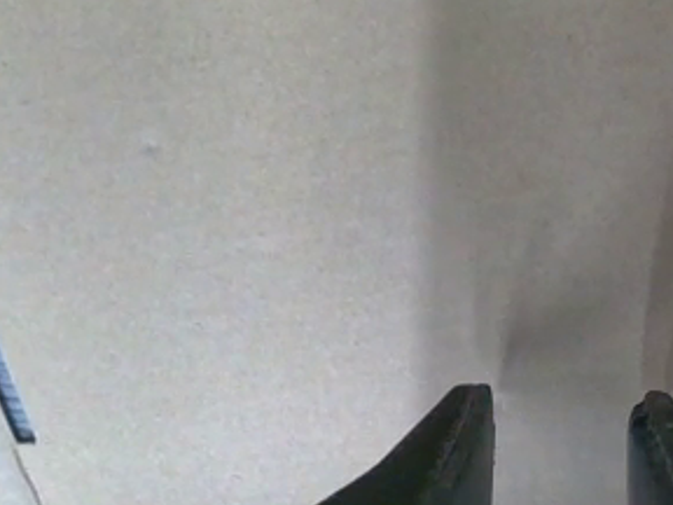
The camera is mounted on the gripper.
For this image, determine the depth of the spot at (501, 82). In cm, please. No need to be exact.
Looks like 14 cm.
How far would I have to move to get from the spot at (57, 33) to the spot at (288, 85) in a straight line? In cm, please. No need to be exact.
About 4 cm apart.
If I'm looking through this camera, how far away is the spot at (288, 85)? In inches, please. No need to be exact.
Depth: 6 in.
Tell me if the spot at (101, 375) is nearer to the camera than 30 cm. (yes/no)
Yes.
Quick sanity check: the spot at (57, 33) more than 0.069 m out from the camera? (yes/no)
Yes.
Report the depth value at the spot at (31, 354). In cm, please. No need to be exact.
18 cm, roughly.
